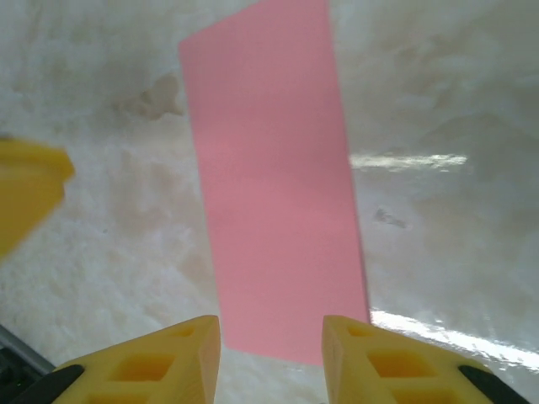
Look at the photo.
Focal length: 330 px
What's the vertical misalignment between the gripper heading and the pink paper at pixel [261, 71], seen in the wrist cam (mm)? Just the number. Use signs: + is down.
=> -60
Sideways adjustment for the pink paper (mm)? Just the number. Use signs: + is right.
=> -4
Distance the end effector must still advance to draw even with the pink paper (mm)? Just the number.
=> 116
